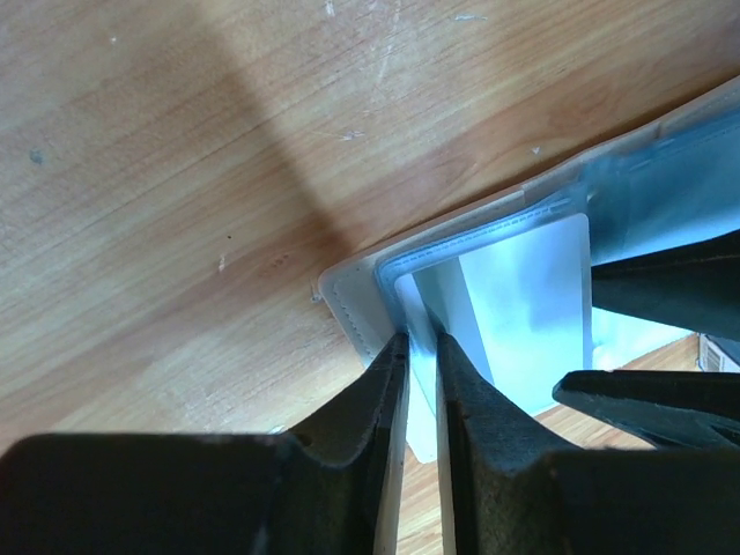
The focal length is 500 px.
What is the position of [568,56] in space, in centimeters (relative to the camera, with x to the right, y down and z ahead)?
(4.6, -5.2, 11.3)

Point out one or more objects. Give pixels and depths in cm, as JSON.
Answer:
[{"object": "card holder", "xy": [347, 295], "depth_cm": 13.4}, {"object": "silvery credit card", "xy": [528, 300], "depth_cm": 14.4}]

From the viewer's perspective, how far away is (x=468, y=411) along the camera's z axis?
8.6 centimetres

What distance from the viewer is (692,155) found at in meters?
0.132

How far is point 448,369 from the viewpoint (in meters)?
0.109

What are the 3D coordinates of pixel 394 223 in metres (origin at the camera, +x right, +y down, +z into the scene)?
(0.007, -0.014, 0.126)

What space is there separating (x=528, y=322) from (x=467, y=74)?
7.6 centimetres

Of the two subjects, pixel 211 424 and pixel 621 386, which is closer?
pixel 621 386

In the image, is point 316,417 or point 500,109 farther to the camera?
point 500,109

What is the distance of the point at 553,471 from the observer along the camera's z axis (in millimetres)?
31

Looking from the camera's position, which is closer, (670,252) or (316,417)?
(316,417)

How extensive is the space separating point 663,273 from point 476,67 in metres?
0.072

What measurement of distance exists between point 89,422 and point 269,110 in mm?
93

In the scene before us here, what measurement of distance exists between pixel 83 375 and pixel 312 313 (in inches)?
2.16

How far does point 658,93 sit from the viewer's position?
12.7 centimetres

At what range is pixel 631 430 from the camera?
132mm

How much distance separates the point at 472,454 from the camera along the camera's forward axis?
2.53 inches

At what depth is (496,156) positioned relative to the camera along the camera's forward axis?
0.124m
